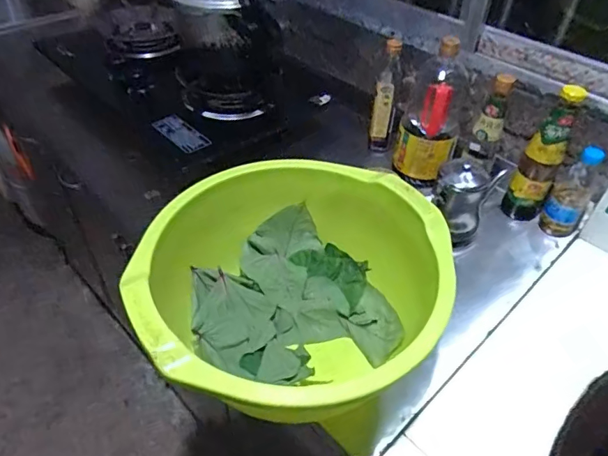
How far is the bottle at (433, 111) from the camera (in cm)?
93.4
